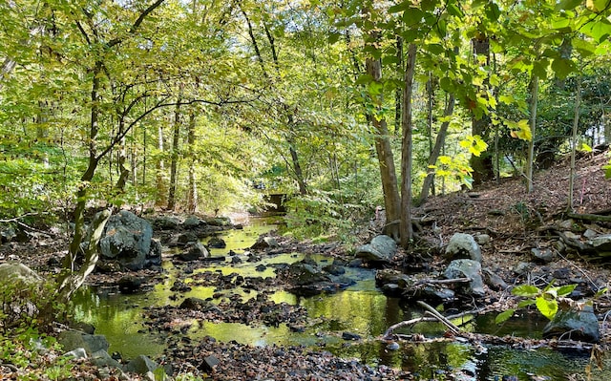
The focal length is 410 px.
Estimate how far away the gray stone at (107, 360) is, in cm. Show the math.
Edge pixels: (91, 362), (121, 364)
Actual size ≈ 29.4 cm
Size in the image = √((121 − 91)² + (364 − 362)²) = 30 px
Depth = focal length × actual size ÷ size in the image = 410 × 29.4 ÷ 30 = 401.8 cm
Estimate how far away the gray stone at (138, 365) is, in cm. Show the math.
Edge pixels: (126, 363), (155, 369)
Actual size ≈ 30.9 cm
Size in the image = √((155 − 126)² + (369 − 363)²) = 30 px
Depth = focal length × actual size ÷ size in the image = 410 × 30.9 ÷ 30 = 422.3 cm
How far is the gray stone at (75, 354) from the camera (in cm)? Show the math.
Edge pixels: (64, 355), (86, 352)
Actual size ≈ 21.1 cm
Size in the image = √((86 − 64)² + (355 − 352)²) = 22 px
Depth = focal length × actual size ÷ size in the image = 410 × 21.1 ÷ 22 = 393.2 cm
